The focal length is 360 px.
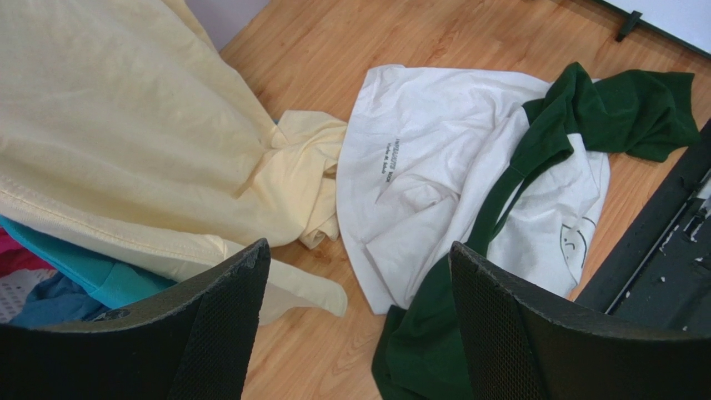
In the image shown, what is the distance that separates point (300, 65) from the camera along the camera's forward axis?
62.7cm

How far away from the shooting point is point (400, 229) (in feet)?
1.558

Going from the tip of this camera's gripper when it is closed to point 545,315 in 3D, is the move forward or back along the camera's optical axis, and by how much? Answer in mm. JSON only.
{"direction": "back", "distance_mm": 72}

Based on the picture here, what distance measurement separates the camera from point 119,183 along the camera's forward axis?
0.835 ft

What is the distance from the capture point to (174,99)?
0.325 meters

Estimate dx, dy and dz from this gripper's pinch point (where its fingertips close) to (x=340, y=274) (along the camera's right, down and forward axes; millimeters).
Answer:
(-27, 79, 350)

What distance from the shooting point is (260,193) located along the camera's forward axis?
0.463 metres

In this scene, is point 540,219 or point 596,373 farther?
point 540,219

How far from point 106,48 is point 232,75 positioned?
0.656 feet

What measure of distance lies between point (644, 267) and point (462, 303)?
1.439 ft

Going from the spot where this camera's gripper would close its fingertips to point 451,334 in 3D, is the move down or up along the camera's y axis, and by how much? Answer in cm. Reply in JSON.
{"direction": "down", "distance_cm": 12.2}

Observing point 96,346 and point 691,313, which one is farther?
point 691,313

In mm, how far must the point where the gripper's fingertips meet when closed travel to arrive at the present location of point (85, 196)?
202

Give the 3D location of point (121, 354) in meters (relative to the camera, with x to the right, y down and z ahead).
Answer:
(-0.039, 0.025, 0.058)

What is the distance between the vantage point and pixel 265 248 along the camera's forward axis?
14.4 cm

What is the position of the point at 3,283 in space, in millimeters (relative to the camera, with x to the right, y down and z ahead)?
(-521, 117, 521)

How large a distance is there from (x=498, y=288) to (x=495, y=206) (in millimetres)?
362

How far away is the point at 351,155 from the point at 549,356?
435 millimetres

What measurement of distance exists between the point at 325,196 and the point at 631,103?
410mm

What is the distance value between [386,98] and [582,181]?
29.1 centimetres

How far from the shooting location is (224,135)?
396mm

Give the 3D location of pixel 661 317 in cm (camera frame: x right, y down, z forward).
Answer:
(34.8, 13.2, 41.2)

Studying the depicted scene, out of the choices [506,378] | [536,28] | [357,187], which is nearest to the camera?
[506,378]

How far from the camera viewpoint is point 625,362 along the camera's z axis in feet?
0.166

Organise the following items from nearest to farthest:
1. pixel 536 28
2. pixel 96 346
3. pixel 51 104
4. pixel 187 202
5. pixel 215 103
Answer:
pixel 96 346 → pixel 51 104 → pixel 187 202 → pixel 215 103 → pixel 536 28

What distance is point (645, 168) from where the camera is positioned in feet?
1.536
